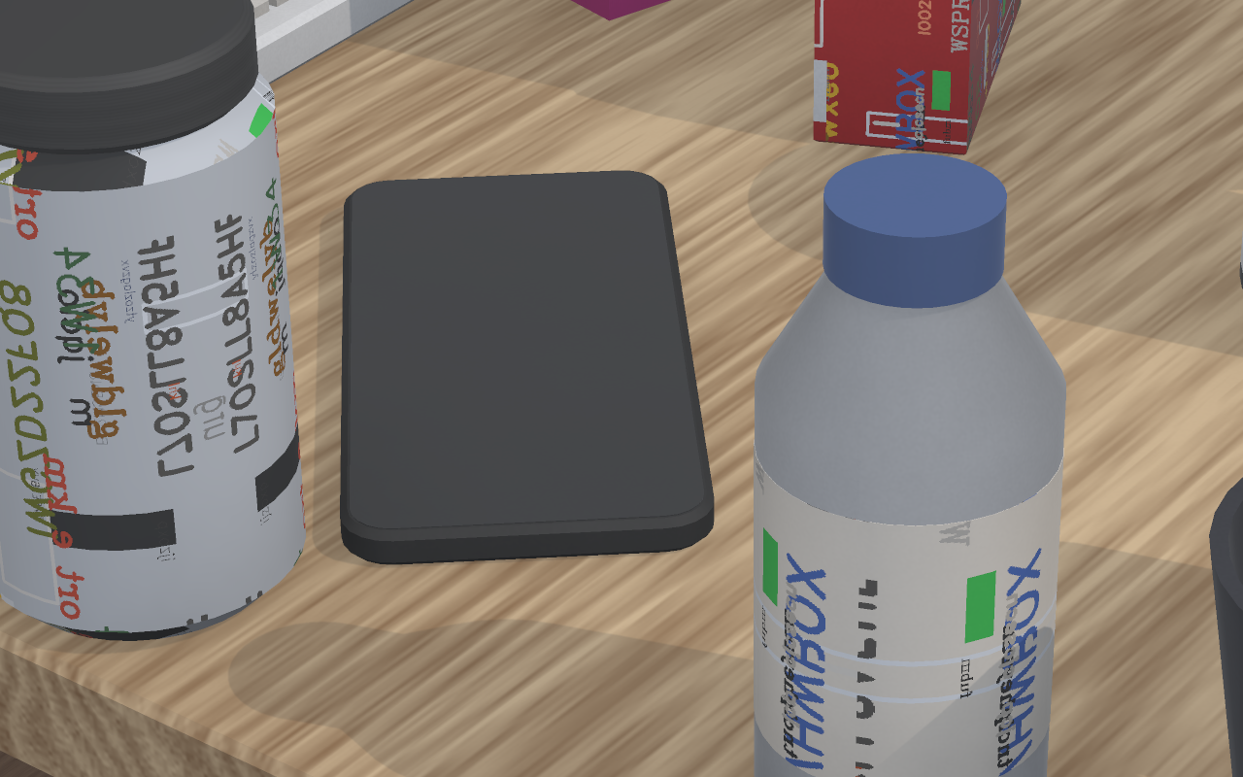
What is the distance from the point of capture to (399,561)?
0.718 metres

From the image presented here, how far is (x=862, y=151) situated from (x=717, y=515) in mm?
166

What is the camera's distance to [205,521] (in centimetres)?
68.4

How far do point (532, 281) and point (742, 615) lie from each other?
0.419ft

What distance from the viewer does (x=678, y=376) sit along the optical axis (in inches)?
30.16

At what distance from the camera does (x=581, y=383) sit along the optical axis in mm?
764

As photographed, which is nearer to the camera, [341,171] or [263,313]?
[263,313]

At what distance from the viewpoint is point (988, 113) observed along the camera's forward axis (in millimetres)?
890

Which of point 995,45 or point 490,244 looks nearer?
point 490,244

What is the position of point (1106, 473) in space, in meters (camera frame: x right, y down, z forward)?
(0.099, 0.017, 0.745)

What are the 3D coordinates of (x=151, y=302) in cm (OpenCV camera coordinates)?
(-8.5, -1.5, 65.7)

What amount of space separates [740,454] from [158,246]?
15.3 cm

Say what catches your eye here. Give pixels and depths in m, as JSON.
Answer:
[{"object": "phone", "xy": [517, 372], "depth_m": 0.769}]

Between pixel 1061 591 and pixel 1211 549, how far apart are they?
0.136m

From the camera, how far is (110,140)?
0.642 metres

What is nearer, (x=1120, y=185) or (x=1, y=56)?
(x=1, y=56)

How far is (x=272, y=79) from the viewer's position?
2.978ft

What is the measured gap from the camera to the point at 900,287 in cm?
59.1
